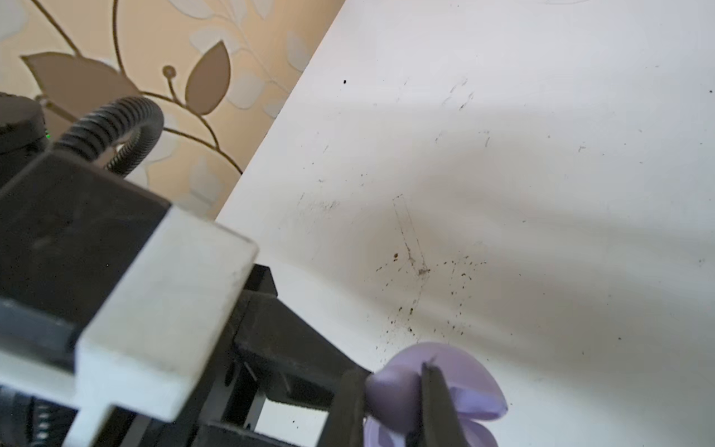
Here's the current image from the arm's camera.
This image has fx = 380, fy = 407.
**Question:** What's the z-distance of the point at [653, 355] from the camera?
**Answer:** about 21 cm

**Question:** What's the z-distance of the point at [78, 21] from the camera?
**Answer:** about 45 cm

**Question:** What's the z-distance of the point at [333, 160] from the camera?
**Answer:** about 46 cm

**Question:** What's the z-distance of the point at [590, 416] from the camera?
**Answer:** about 22 cm

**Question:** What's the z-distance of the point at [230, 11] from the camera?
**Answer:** about 57 cm

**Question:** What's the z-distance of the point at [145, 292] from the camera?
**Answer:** about 8 cm

